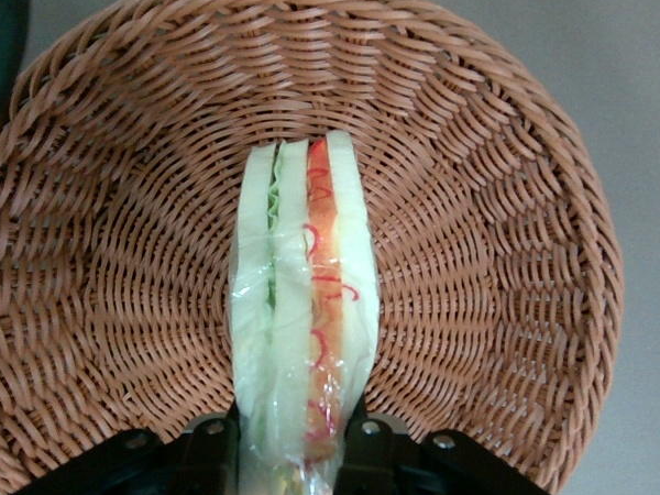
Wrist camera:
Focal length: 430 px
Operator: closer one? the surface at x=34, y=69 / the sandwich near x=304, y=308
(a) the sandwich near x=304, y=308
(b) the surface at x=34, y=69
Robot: a
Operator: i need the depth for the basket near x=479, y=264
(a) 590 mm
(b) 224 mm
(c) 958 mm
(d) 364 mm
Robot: b
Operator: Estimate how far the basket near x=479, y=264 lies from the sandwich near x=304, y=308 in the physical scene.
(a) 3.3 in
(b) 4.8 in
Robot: b
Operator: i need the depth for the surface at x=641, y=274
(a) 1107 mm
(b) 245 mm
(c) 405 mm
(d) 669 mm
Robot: b
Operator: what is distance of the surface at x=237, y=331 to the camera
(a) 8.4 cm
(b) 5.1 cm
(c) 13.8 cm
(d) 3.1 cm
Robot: c
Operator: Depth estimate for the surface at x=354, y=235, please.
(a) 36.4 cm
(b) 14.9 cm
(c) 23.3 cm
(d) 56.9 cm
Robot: b
